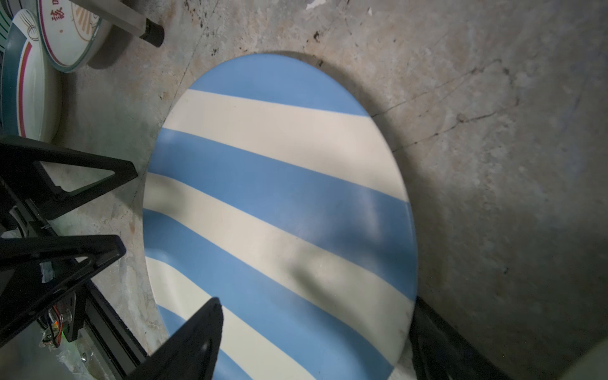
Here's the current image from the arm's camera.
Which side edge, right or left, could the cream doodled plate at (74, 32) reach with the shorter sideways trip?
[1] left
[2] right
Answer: 1
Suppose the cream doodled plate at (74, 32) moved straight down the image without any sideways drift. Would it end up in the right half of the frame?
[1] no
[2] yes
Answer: 1
